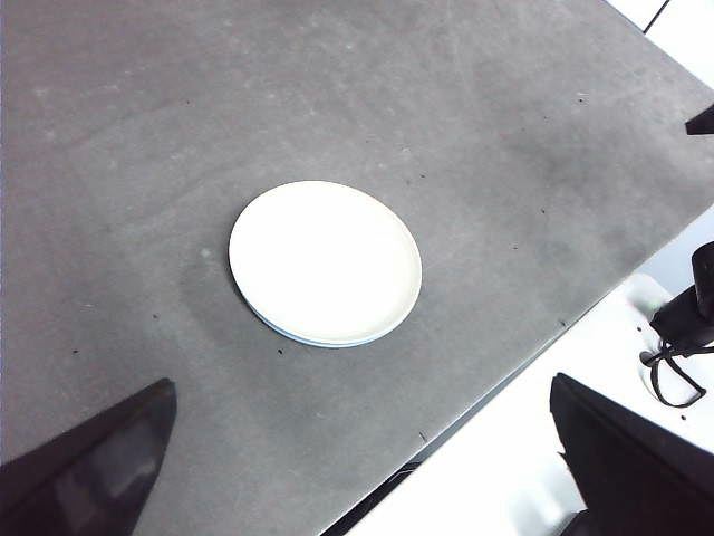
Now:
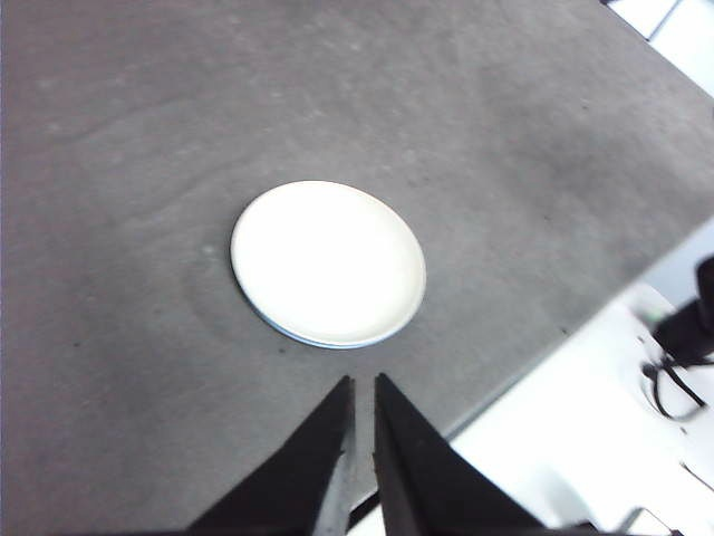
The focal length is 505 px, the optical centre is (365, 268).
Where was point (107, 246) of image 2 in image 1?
[104, 251]
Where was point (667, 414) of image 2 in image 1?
[667, 403]
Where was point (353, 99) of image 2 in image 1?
[347, 99]
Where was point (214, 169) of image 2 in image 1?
[210, 172]
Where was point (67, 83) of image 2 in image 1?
[61, 90]
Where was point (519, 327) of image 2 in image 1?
[518, 322]
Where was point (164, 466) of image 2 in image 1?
[165, 468]
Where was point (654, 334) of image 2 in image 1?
[652, 323]
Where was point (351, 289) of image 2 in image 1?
[349, 288]
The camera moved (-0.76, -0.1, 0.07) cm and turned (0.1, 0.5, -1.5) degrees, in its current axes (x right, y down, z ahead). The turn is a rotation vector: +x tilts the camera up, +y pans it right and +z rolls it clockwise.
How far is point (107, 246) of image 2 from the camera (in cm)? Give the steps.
Match in image 1: (104, 251)
Lens distortion: small
With the camera's turn undone = (104, 251) rotated by (-0.1, -0.5, 1.5) degrees = (99, 245)
Shift in x = 99 − 107 = -8 px, too small to triangulate
Estimated depth ≈ 51.2 cm
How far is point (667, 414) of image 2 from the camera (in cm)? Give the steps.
Match in image 1: (667, 403)
Lens distortion: small
With the camera's turn undone = (667, 403) rotated by (-0.1, -0.5, 1.5) degrees = (658, 411)
Shift in x = 658 − 667 = -9 px, too small to triangulate
Estimated depth ≈ 54.6 cm
